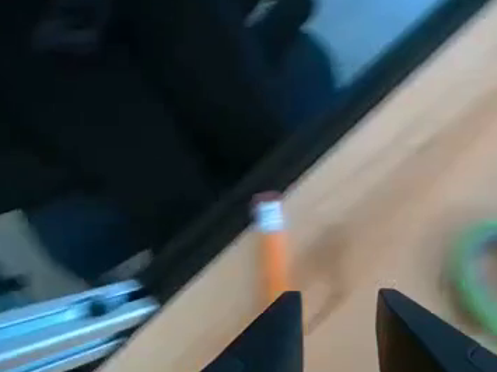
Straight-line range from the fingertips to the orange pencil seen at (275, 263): 74 mm.
